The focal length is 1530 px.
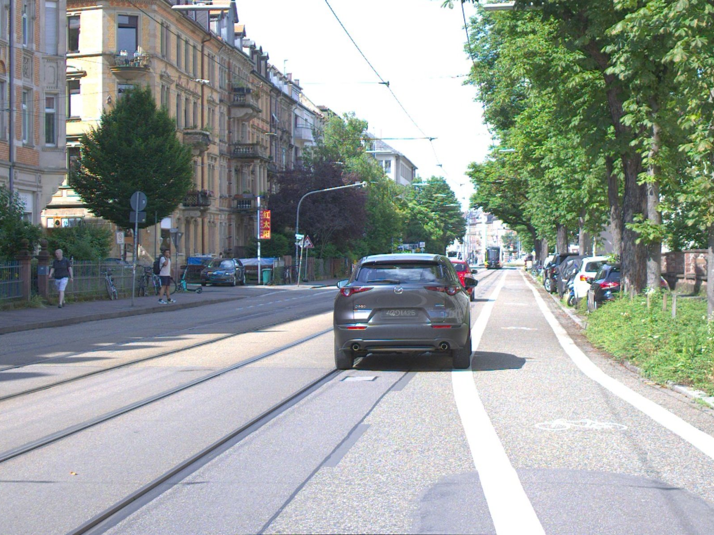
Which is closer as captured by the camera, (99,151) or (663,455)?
(663,455)

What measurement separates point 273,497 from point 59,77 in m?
55.8

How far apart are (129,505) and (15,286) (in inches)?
1272

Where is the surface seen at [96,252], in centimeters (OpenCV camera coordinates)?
(-843, -48, 4950)

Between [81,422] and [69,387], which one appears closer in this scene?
[81,422]

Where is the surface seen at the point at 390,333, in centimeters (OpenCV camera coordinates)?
(42, 82, 1910)

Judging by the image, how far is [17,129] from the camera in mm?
58995

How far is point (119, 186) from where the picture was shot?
6659cm

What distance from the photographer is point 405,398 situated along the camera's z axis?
640 inches

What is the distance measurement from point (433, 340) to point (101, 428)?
6441 millimetres

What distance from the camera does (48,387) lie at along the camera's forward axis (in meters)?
17.8

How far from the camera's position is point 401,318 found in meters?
19.3

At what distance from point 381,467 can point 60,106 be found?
54.4 meters

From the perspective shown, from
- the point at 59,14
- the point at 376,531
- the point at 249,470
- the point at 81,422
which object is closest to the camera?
the point at 376,531

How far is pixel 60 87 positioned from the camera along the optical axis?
2493 inches

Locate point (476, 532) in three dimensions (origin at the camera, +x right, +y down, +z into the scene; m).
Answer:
(0.65, 1.44, 8.35)

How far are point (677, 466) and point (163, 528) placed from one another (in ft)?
14.0

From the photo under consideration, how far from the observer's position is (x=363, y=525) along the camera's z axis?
339 inches

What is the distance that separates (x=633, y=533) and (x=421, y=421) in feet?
19.2

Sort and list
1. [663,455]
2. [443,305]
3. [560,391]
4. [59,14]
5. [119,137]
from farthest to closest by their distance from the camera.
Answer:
[119,137], [59,14], [443,305], [560,391], [663,455]

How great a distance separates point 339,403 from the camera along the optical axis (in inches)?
620

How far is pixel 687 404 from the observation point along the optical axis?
52.0 feet

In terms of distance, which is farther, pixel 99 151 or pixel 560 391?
pixel 99 151
